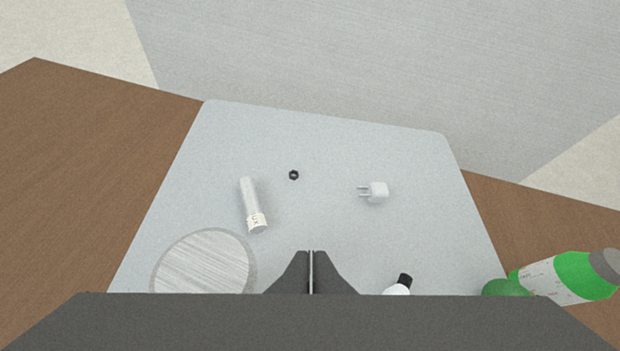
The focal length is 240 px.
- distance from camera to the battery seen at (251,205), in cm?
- About 27.6 cm.
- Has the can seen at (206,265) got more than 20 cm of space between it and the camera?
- No.
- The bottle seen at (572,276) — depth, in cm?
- About 22.7 cm.
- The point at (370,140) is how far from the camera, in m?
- About 0.405 m.
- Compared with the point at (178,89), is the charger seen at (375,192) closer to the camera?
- Yes.
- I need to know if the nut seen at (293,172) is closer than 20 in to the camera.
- Yes.
